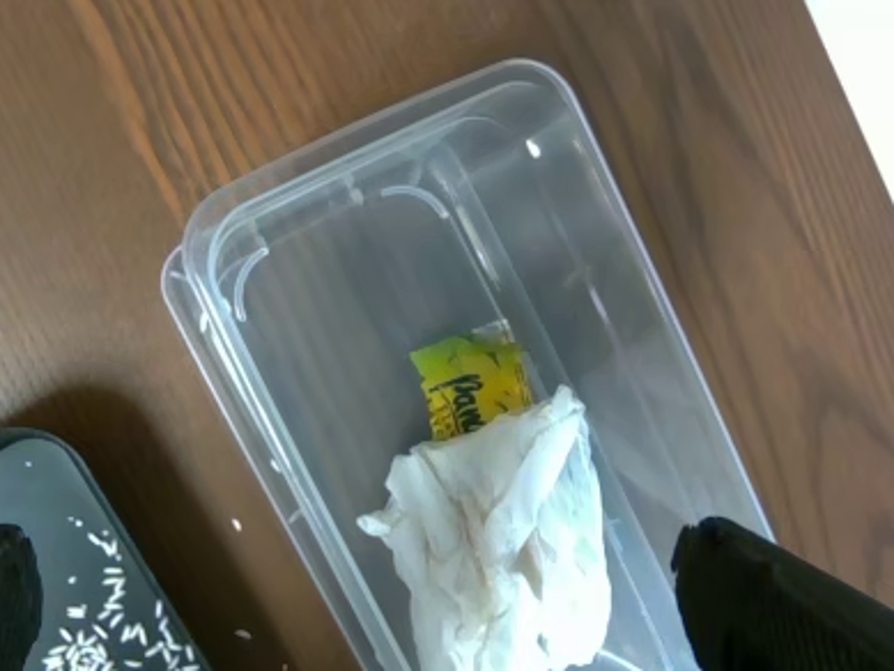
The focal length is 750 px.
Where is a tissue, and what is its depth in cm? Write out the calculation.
Position in the image: (488, 525)
Edge pixels: (411, 601), (601, 524)
Apparent span = √((601 - 411)² + (601 - 524)²) = 205 px
Physical span ≈ 8.8 cm
Depth = focal length × physical span / apparent span = 750 × 8.8 / 205 = 32.2 cm
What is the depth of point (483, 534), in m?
0.297
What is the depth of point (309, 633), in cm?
31.6
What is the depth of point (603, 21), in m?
0.368
